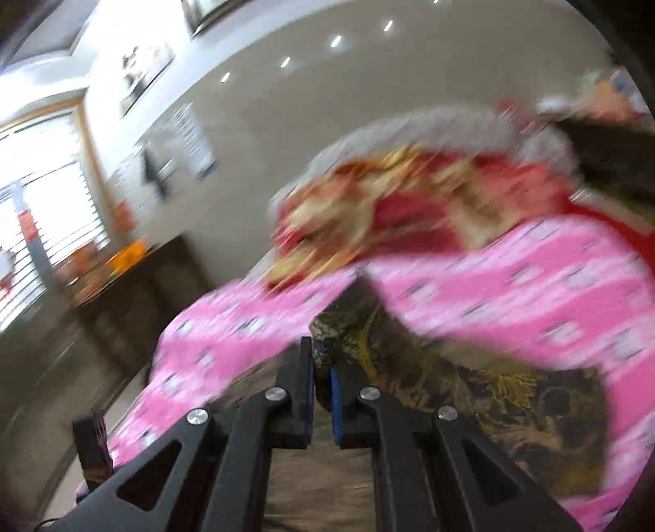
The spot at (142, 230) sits 186 cm from the camera.
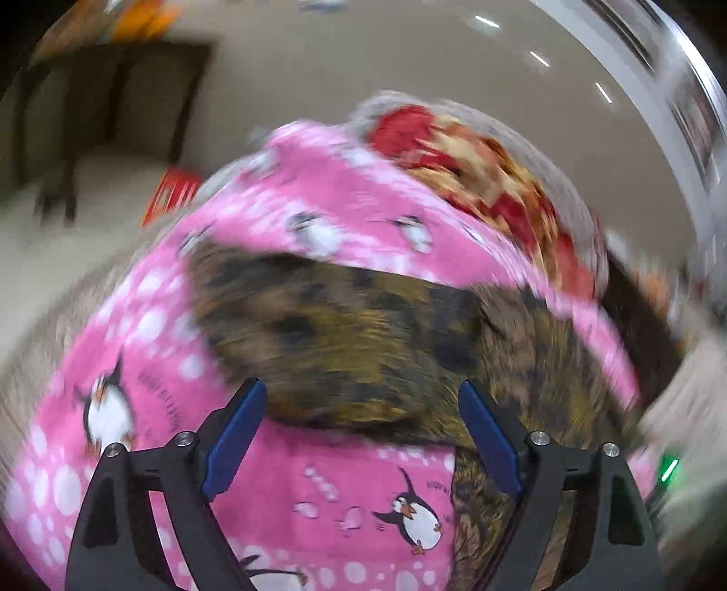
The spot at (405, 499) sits 14 cm from the camera.
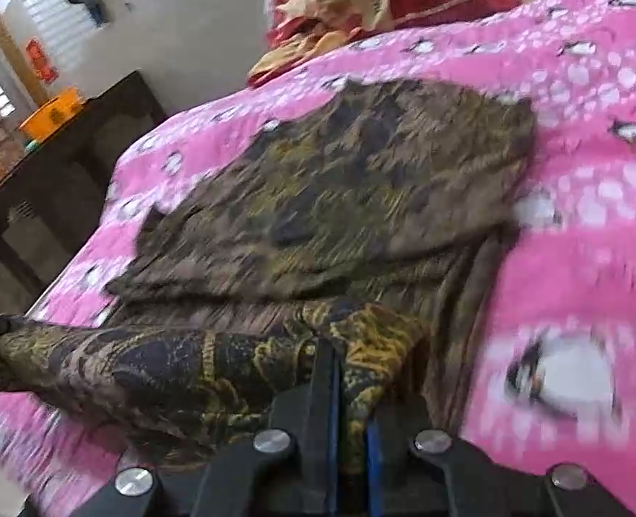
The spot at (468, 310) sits 22 cm from the camera.
